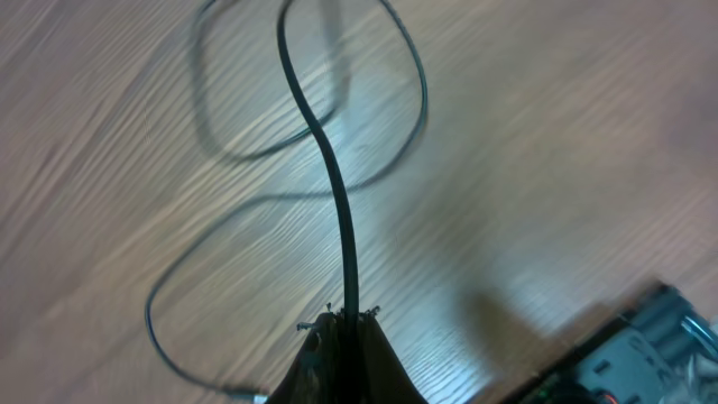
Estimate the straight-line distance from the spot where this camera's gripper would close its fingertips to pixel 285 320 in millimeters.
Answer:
290

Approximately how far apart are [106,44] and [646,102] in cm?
51.9

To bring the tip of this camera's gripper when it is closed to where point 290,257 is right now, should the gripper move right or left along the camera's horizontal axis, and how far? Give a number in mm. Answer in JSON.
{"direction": "left", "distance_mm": 65}

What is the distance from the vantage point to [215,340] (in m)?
0.369

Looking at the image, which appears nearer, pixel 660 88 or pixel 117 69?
pixel 660 88

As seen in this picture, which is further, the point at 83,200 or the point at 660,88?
the point at 83,200

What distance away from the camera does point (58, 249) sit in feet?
1.229

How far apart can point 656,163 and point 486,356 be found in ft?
0.786

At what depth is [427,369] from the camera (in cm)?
35.7

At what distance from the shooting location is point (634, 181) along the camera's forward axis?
0.333 meters

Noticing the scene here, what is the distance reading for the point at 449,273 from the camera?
350 millimetres

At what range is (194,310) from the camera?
0.369 m

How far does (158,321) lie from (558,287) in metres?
0.398

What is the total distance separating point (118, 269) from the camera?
1.219ft

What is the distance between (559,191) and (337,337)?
0.328 m

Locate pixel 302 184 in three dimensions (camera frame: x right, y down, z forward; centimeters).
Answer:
(-5.2, -1.5, 35.4)

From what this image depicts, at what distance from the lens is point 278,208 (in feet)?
1.171

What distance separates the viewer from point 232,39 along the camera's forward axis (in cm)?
35.0

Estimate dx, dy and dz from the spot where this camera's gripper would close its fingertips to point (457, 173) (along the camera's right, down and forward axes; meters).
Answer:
(0.096, -0.060, 0.249)

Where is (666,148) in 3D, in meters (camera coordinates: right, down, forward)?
(0.285, -0.047, 0.329)

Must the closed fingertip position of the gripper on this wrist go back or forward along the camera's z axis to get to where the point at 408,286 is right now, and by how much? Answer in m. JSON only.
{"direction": "forward", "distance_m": 0.258}

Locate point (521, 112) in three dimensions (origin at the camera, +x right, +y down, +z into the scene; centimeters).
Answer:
(15.3, -8.1, 33.6)

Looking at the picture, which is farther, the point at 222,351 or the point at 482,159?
the point at 222,351

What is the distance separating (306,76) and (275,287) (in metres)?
0.208

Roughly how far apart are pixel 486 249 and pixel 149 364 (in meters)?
0.362
